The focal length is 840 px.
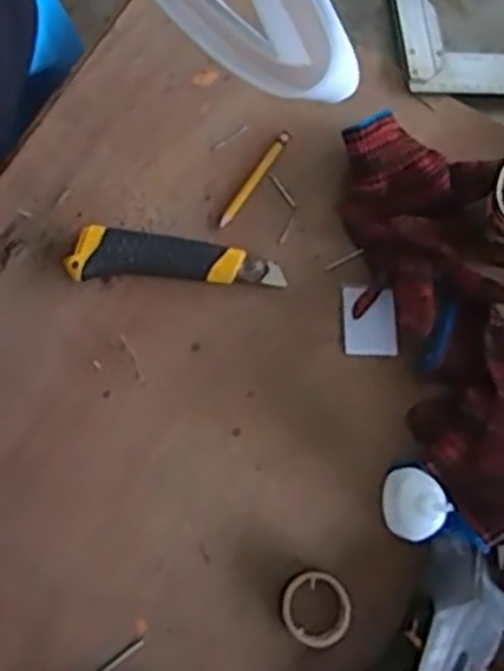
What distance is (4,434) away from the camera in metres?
0.619

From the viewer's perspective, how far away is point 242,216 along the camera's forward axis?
0.652m

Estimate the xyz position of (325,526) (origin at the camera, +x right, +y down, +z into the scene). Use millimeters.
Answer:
(49, 128, 626)

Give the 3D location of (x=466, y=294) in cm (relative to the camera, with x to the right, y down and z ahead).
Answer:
(15.5, -3.3, 63.0)

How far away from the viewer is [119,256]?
62.6 cm

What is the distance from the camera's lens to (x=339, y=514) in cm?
62.9

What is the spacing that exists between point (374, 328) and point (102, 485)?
23.0 cm

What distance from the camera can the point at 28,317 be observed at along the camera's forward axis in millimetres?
633

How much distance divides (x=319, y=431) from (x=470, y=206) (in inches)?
8.03

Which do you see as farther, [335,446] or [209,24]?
[335,446]

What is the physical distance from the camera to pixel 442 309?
632 millimetres

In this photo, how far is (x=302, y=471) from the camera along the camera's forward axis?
63.0 cm

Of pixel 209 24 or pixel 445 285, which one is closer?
pixel 209 24

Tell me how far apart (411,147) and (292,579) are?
32.4 cm

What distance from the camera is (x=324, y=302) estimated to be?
65.1 cm

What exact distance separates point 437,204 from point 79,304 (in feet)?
0.938

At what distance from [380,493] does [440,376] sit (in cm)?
9.3

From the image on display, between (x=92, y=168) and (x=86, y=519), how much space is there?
10.33 inches

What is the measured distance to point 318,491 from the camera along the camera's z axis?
63.0 centimetres

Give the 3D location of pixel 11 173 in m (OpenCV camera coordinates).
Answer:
(-0.192, -0.128, 0.643)
